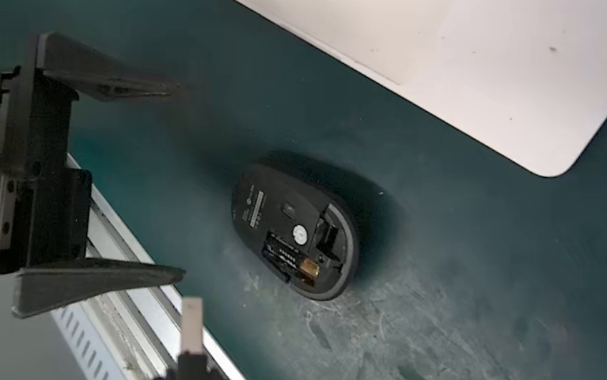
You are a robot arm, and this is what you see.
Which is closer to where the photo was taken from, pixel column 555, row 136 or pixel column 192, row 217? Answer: The nearer one is pixel column 555, row 136.
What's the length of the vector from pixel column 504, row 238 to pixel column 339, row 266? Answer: Estimated: 7.9 cm.
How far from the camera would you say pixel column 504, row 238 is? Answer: The camera is 27.3 cm from pixel column 504, row 238.
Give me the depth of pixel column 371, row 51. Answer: Approximately 30.3 cm.
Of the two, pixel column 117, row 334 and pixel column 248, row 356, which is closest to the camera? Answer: Pixel column 248, row 356 is nearer.
